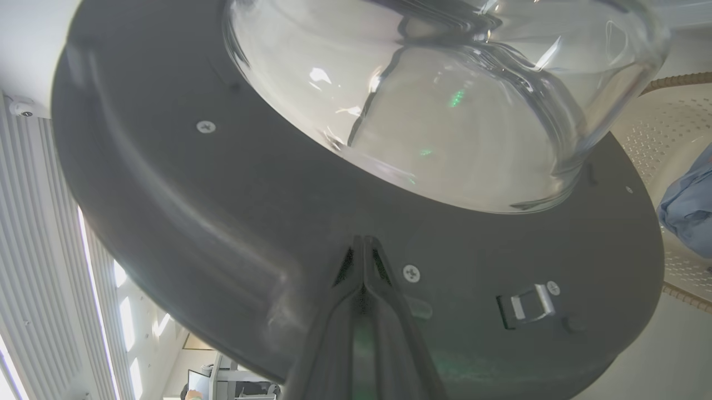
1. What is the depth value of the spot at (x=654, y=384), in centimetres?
It's 35.1 cm away.
